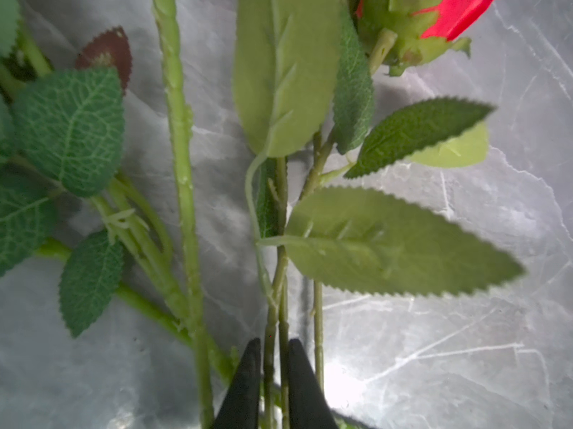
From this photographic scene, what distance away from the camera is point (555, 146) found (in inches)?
7.14

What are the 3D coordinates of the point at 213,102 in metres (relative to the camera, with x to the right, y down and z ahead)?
(-0.032, -0.046, 0.104)

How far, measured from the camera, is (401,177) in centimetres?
13.5

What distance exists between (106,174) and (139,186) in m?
0.02

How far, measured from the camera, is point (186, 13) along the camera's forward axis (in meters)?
0.10

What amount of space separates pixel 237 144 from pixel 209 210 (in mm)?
30

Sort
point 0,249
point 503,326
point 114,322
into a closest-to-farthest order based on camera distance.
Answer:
1. point 0,249
2. point 114,322
3. point 503,326

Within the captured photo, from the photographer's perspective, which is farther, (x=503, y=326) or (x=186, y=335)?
(x=503, y=326)

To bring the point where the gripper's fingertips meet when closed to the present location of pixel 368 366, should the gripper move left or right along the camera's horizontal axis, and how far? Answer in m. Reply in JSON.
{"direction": "right", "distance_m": 0.045}

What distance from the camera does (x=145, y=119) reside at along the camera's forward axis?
9.5cm

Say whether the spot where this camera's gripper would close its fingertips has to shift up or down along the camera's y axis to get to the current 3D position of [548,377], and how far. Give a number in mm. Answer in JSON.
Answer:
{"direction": "down", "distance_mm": 50}

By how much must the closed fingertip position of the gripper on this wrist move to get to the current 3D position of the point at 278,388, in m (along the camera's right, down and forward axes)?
(0.000, 0.017, 0.005)

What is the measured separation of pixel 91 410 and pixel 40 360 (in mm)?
24

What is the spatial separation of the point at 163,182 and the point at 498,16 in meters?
0.24

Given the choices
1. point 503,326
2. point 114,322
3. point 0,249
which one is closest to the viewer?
point 0,249

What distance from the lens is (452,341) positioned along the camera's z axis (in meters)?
0.14

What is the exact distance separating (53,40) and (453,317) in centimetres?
22.4

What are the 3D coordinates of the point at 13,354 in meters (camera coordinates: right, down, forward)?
(-0.094, 0.045, 0.078)

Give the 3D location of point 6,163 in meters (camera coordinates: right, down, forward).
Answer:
(-0.088, -0.015, 0.072)

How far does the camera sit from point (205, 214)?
0.10 m

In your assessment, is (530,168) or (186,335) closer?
(186,335)

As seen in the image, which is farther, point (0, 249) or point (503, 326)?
point (503, 326)

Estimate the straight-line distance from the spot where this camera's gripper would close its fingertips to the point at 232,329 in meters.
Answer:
0.02

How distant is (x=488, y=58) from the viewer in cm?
16.5

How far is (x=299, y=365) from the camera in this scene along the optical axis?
7.7 cm

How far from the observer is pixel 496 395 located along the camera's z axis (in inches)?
5.85

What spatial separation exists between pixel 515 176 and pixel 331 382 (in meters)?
0.17
